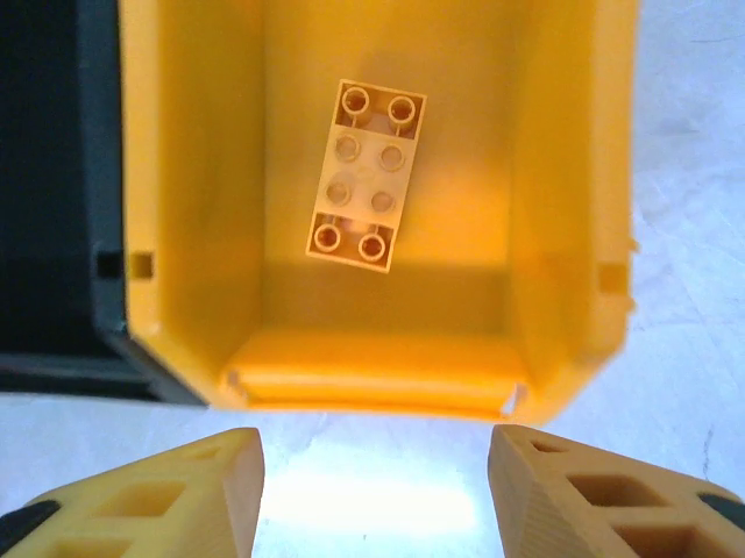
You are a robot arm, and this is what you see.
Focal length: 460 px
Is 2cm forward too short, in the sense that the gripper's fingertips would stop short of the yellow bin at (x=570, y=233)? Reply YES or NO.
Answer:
YES.
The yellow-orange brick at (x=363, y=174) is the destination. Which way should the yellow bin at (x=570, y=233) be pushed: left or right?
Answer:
left
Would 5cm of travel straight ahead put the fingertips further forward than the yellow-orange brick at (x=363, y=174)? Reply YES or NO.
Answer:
NO.
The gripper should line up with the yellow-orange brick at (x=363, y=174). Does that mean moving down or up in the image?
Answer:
up
